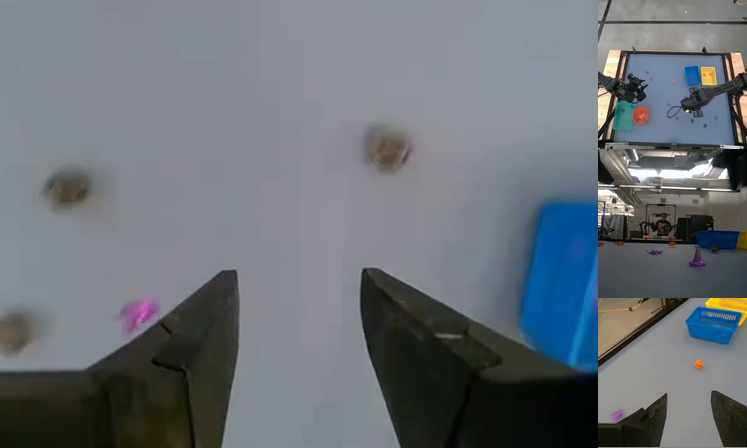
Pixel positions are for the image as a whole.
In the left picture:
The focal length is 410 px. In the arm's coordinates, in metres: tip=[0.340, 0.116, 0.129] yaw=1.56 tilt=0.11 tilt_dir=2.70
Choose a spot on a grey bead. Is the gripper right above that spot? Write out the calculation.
Grey bead: at (67, 189)
Where the gripper would land: (266, 201)
Gap right in the picture ≈ -0.107 m
Gap up in the picture ≈ 0.008 m
Picture right, in the arm's axes = (cos(yaw), sin(yaw)) = (cos(1.56), sin(1.56)) = (0.011, 1.000)
Picture up, in the arm's axes = (-sin(yaw), cos(yaw)) = (-1.000, 0.011)
Move = gap right × picture right + gap up × picture up = -0.107 × (0.011, 1.000) + 0.008 × (-1.000, 0.011) = (-0.009, -0.107) m
New position = tip + move = (0.340, 0.116) + (-0.009, -0.107) = (0.331, 0.009) m
Distance to move = √((-0.009)² + (-0.107)²) = 0.107 m
Lined up (within 0.02 m)? 0.107 ≥ 0.02, so no
